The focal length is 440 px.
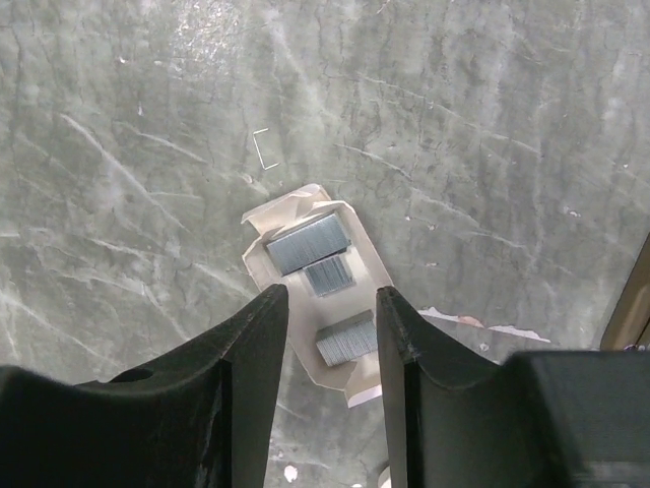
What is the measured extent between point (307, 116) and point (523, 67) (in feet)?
0.237

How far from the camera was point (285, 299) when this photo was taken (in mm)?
151

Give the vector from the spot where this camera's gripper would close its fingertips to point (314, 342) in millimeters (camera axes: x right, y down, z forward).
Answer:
(-6, 18, 15)

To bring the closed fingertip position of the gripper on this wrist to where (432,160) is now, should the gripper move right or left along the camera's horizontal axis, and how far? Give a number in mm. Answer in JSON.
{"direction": "right", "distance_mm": 34}

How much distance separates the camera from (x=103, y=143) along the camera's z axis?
6.00 inches

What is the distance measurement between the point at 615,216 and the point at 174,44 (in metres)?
0.161

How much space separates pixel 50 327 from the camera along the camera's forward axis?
17.2cm

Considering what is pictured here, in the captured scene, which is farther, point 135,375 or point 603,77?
point 603,77

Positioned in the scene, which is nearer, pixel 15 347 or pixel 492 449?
pixel 492 449

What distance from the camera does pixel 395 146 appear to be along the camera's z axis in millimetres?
148

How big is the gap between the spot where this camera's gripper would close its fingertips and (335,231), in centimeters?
2.2

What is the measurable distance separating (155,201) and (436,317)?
11.0 cm

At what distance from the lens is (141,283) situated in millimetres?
166

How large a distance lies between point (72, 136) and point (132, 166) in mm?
22

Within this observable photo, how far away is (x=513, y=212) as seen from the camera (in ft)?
0.498

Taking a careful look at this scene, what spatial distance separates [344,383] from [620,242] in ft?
0.370

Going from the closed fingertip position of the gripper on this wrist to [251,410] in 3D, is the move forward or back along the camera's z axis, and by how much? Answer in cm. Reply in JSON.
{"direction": "back", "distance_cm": 5.2}

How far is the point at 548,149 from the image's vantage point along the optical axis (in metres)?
0.145

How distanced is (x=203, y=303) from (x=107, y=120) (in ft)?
0.233

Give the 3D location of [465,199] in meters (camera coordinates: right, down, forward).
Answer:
(0.049, -0.015, 0.152)

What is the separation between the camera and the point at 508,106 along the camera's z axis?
142 millimetres

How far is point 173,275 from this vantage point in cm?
16.4

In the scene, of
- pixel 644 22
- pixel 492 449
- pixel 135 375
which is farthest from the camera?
pixel 644 22

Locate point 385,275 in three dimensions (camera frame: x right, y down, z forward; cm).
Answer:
(2.2, 1.1, 15.8)

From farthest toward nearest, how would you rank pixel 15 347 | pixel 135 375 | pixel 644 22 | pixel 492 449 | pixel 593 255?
pixel 15 347 → pixel 593 255 → pixel 644 22 → pixel 135 375 → pixel 492 449

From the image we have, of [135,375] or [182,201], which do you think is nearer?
[135,375]

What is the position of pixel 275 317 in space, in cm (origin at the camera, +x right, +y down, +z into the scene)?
(-1.5, 2.2, 13.2)
